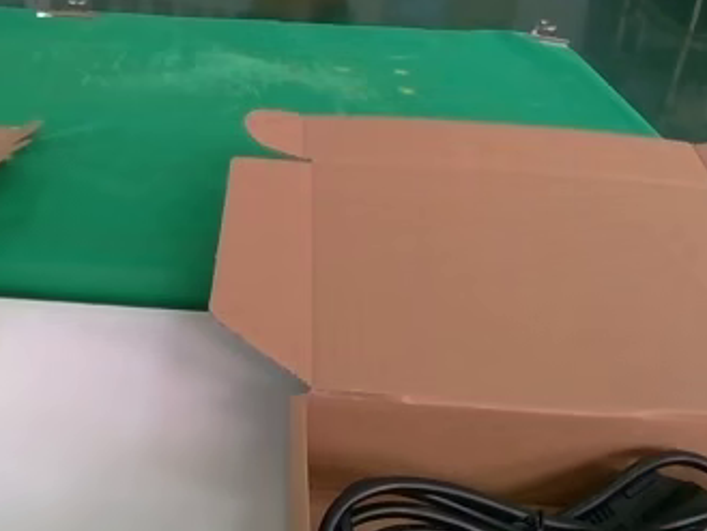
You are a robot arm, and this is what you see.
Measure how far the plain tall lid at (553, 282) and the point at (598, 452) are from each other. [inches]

Approx. 3.4 inches.

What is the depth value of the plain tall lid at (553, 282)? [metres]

Approx. 0.416 metres.

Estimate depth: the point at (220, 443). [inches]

Approx. 15.3 inches.

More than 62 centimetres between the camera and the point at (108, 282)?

Nope.

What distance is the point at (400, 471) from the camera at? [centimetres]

Approx. 36.6 centimetres.

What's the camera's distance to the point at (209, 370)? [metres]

Approx. 0.433 metres.

